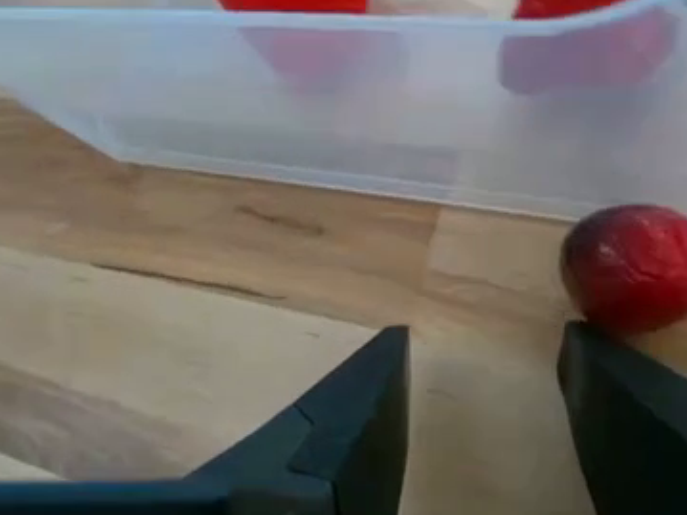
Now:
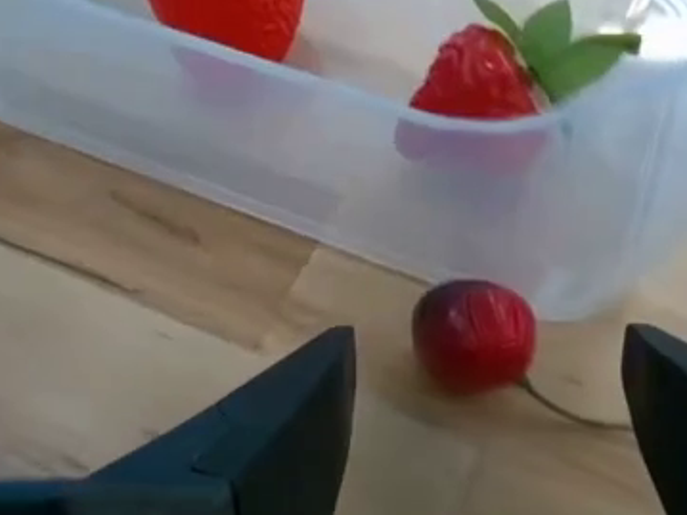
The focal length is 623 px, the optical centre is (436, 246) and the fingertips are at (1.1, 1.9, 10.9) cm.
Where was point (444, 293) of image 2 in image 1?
[590, 229]
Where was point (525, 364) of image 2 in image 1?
out of view
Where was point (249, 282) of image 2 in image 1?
[384, 264]
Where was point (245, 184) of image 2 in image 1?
[358, 163]
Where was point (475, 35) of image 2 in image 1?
out of view
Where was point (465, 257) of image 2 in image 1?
[612, 184]
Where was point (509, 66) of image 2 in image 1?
out of view
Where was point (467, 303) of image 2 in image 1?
[619, 235]
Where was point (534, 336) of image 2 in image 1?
out of view
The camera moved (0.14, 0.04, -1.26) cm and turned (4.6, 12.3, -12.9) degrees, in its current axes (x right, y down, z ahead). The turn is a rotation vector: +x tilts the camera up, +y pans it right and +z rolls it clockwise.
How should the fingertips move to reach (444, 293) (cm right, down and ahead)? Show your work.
In image 1: (590, 229)
Lens distortion: small
Without the rotation = (590, 229) rotated by (-4.6, -12.3, 12.9) degrees = (449, 298)
Disparity in x = 449 - 444 = 5 px, too small to triangulate
Depth by eye ~ 12.6 cm
Right of the camera = (x - centre x) * depth / focal length = (444 - 436) * 12.6 / 623 = 0.2 cm
Down from the camera = (y - centre y) * depth / focal length = (293 - 246) * 12.6 / 623 = 1.0 cm
Offset = (right, down, depth) - fingertips = (0.2, 1.0, 12.6) - (1.1, 1.9, 10.9) = (-0.9, -0.9, 1.7) cm
Between the fingers? no
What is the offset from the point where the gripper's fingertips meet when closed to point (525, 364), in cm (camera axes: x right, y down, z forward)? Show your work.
In image 1: out of view, so can't triangulate
Depth by eye ~ 12.6 cm
Right of the camera = (x - centre x) * depth / focal length = (525 - 436) * 12.6 / 623 = 1.8 cm
Down from the camera = (y - centre y) * depth / focal length = (364 - 246) * 12.6 / 623 = 2.4 cm
Offset = (right, down, depth) - fingertips = (1.8, 2.4, 12.6) - (1.1, 1.9, 10.9) = (0.7, 0.5, 1.7) cm
Between the fingers? maybe
